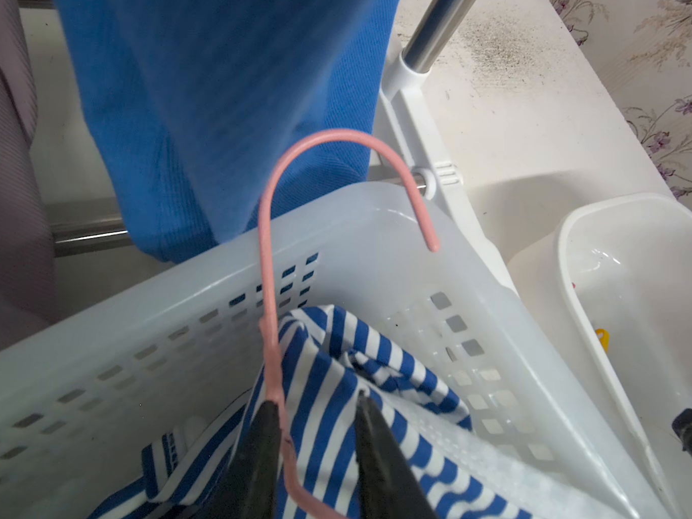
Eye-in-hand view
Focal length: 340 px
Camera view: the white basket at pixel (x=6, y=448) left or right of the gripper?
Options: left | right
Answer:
left
